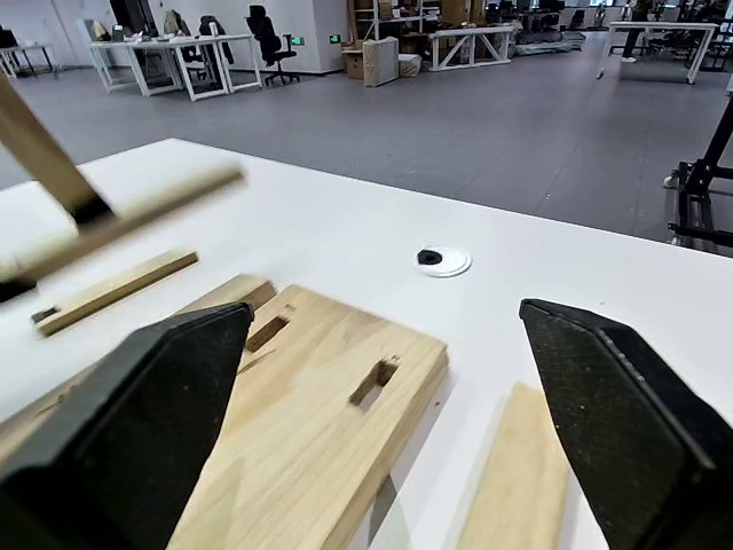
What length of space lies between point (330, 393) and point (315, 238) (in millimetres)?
229

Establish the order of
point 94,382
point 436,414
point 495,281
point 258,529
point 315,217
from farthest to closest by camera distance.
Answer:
point 315,217, point 495,281, point 436,414, point 258,529, point 94,382

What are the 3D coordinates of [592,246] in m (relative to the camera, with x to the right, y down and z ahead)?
(0.211, -0.044, 0.346)

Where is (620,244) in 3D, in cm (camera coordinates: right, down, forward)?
(24.0, -4.7, 34.7)

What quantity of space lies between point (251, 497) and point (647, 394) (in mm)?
161

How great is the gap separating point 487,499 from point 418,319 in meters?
0.143

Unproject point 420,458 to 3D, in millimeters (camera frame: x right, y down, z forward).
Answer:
(23, 92, 191)

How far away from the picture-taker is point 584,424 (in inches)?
2.72

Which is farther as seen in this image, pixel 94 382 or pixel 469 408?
pixel 469 408

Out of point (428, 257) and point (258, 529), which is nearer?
point (258, 529)

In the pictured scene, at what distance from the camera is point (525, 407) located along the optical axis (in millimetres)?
188

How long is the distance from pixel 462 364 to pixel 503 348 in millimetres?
34

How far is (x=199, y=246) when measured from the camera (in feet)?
1.271

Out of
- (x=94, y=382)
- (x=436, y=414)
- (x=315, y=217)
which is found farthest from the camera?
(x=315, y=217)

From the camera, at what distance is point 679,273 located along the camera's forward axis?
30.5 cm

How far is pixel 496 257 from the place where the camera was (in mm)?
341

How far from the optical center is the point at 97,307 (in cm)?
30.8

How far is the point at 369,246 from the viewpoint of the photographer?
37.0cm

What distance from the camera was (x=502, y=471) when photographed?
165 millimetres

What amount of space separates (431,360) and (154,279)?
0.931 feet

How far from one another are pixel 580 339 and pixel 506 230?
0.334 meters

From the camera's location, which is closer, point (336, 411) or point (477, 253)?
point (336, 411)

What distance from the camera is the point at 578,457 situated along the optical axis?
7.1cm
